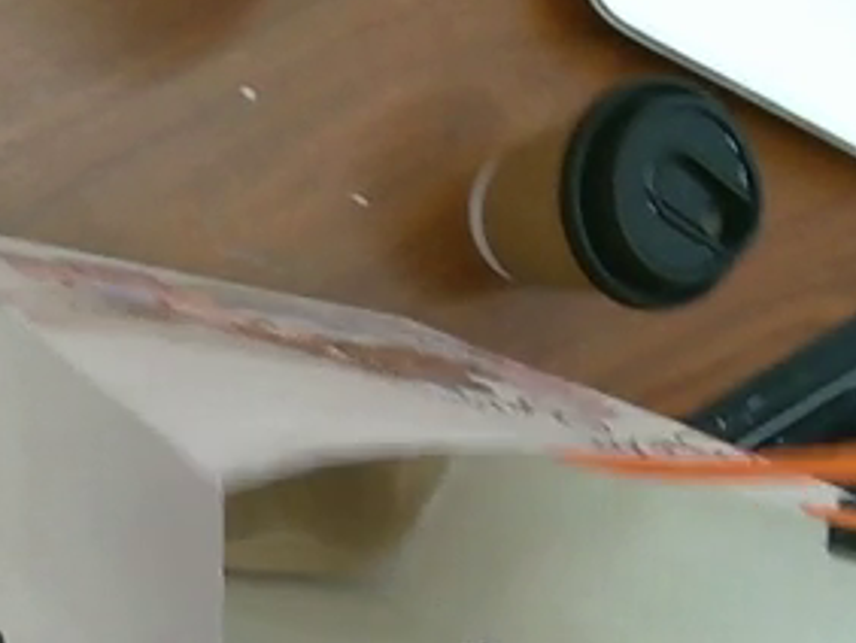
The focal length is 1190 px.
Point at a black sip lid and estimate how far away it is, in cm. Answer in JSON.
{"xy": [660, 174], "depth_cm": 44.5}
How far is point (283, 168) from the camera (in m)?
0.493
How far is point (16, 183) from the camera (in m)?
0.449
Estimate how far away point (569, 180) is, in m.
0.442
